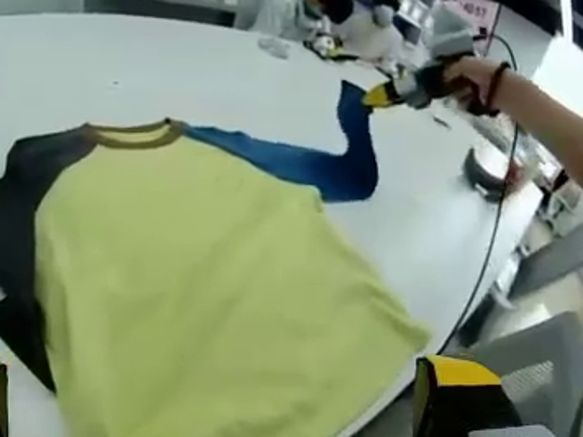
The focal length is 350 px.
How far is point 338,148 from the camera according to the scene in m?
0.627

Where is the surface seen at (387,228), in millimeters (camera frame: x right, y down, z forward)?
(139, 14, 487)

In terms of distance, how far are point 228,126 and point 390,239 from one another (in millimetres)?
293

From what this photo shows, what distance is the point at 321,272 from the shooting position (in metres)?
0.354

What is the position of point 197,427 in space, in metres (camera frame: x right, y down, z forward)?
(-0.053, 0.136, 0.189)

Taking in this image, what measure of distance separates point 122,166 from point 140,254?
0.126m

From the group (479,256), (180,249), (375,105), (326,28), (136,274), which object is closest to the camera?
(136,274)

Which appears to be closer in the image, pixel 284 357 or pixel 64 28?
pixel 284 357

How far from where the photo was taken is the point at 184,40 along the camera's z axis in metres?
0.834

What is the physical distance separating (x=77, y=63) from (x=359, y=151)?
524 millimetres

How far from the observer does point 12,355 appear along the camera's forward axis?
0.163 meters

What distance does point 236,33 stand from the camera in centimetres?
113.0

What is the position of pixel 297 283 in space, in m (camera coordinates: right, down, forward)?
(0.007, 0.062, 0.327)

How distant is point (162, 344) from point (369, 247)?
28.6 cm

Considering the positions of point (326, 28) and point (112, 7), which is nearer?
point (326, 28)

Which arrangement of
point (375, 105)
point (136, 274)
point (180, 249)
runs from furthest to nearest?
point (375, 105)
point (180, 249)
point (136, 274)

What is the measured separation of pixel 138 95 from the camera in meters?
0.490

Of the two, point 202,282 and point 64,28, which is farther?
point 64,28

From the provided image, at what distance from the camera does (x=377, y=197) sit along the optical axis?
1.787 ft

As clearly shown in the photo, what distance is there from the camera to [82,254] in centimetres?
24.2

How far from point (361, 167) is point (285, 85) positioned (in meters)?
0.379

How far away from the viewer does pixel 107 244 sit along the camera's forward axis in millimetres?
261

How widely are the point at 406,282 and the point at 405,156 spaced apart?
0.433 meters
